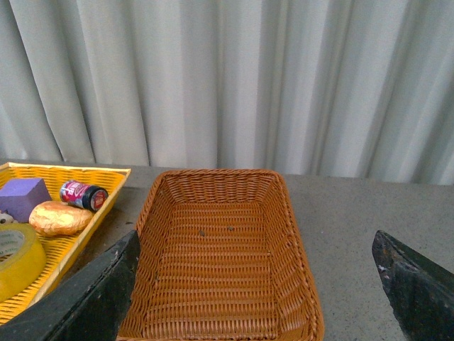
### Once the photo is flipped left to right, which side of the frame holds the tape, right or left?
Right.

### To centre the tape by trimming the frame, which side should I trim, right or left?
Right.

